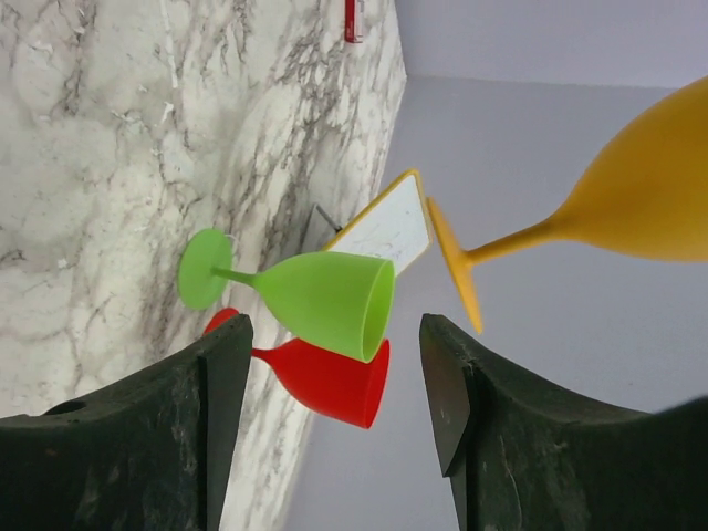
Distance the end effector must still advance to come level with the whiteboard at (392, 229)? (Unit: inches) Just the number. 12.6
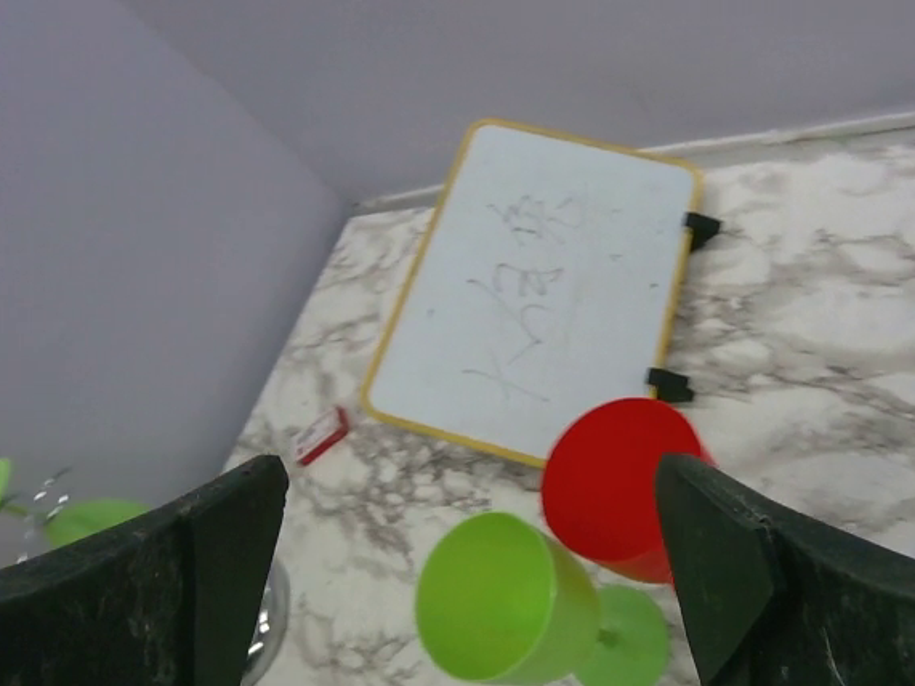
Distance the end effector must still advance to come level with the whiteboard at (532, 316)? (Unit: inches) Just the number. 10.9
